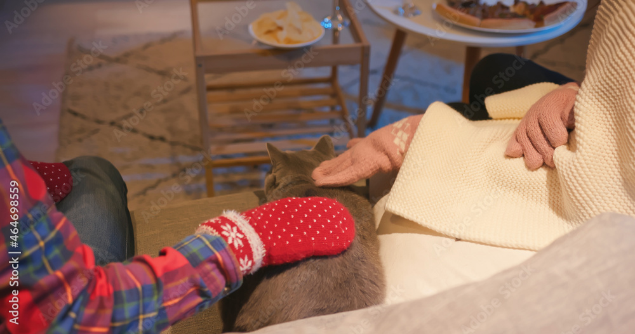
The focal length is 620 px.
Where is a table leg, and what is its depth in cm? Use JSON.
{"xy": [204, 122], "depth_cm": 170.4}
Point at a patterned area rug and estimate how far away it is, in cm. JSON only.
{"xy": [174, 109], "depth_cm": 214.5}
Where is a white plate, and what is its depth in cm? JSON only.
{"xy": [286, 45], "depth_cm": 161.4}
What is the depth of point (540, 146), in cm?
107.6
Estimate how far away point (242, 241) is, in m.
0.950
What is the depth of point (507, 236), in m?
1.030
